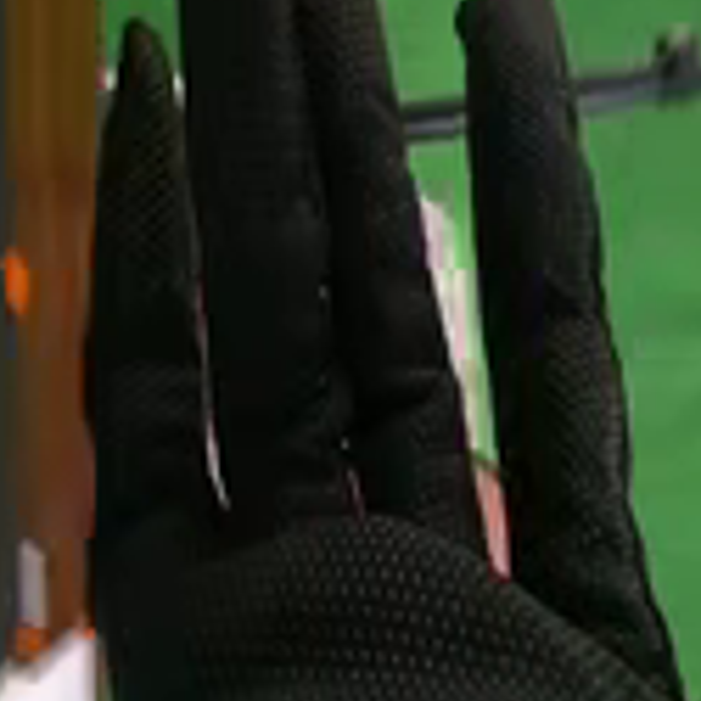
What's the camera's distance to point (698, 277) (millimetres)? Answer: roughly 1351 mm
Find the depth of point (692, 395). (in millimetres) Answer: roughly 1341 mm
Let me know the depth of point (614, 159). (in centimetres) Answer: roughly 136.5 cm
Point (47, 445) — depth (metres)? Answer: roughly 0.377 m
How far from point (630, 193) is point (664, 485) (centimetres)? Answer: roughly 35.9 cm
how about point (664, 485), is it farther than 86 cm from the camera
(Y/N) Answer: Y
